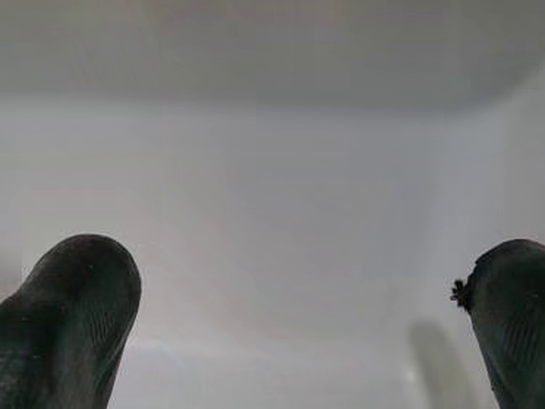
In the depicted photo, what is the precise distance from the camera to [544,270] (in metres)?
0.086

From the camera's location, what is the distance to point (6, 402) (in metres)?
0.057

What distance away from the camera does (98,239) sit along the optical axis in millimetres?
97

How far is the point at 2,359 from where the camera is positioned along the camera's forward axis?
2.43 inches

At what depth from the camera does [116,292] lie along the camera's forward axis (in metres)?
0.091

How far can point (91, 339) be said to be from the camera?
0.077 m

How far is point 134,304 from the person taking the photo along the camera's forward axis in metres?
0.099

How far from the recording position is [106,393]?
88 millimetres
